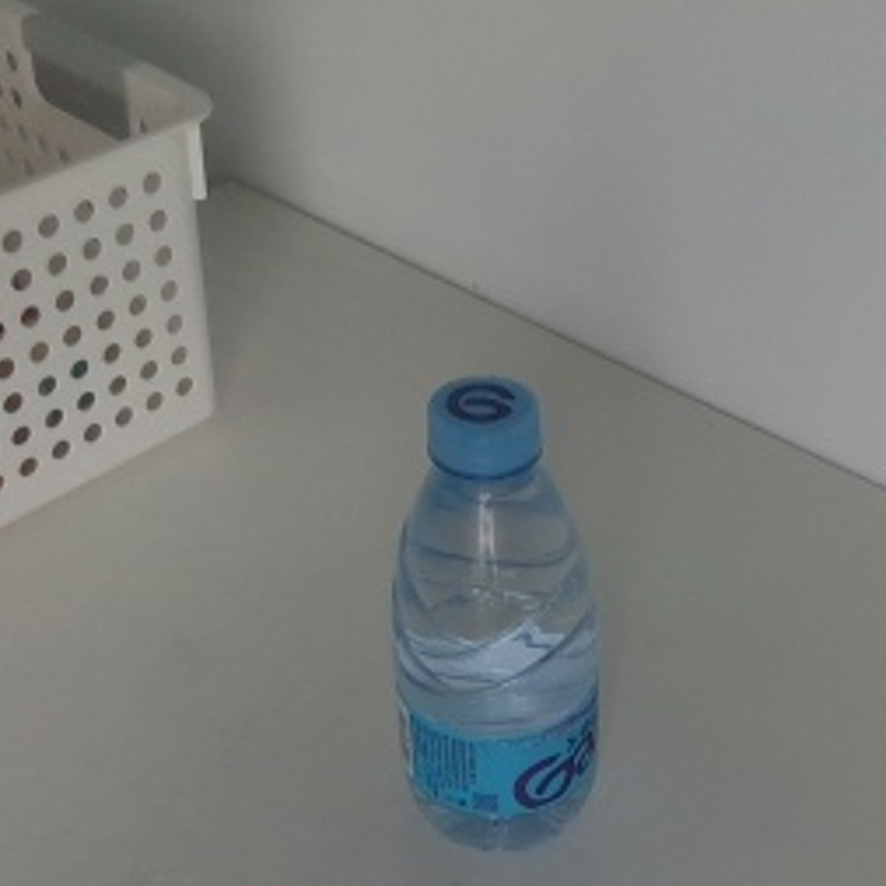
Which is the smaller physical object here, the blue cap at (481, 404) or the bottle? the blue cap
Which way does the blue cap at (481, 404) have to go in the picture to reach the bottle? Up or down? down
